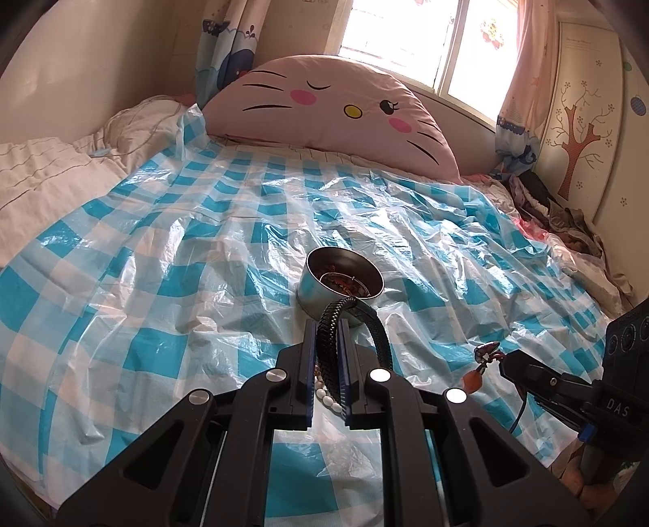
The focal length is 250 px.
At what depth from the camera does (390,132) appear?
0.856m

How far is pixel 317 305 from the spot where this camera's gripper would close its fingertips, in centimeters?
14.5

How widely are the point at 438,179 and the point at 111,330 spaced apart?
3.636 ft

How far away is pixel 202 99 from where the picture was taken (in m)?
0.720

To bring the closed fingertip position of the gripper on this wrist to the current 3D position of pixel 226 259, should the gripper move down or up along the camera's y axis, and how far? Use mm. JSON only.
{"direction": "up", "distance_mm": 40}

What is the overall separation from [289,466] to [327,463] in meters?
0.025

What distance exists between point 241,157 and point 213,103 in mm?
284

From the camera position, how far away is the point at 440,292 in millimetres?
349

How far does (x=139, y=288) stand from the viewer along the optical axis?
23.7 cm

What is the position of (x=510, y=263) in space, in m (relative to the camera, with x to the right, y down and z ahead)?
(0.473, -0.002, 0.498)

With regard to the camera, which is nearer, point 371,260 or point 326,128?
point 371,260

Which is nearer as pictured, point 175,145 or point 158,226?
point 158,226

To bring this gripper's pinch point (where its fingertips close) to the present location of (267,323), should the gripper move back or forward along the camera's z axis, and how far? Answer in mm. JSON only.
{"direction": "forward", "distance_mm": 115}

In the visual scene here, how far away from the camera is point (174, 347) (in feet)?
0.635

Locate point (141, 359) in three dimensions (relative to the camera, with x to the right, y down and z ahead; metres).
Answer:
(-0.159, 0.084, 0.166)

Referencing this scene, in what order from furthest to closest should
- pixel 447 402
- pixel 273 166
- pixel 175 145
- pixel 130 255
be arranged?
pixel 273 166 → pixel 175 145 → pixel 130 255 → pixel 447 402

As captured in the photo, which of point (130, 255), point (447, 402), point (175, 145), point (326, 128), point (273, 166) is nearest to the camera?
point (447, 402)

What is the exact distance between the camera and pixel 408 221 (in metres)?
0.522

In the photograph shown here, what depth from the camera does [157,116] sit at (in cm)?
56.0

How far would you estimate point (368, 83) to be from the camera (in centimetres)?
80.9

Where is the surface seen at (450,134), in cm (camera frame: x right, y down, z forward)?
(70.4, -71.0, 111.0)

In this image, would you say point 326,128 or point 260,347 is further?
point 326,128

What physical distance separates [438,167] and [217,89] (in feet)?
3.133

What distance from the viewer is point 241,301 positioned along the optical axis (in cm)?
25.9

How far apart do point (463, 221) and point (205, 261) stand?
707 mm

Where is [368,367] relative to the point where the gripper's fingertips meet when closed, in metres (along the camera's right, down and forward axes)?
(0.018, 0.005, -0.042)

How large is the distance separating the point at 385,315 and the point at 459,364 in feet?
0.380
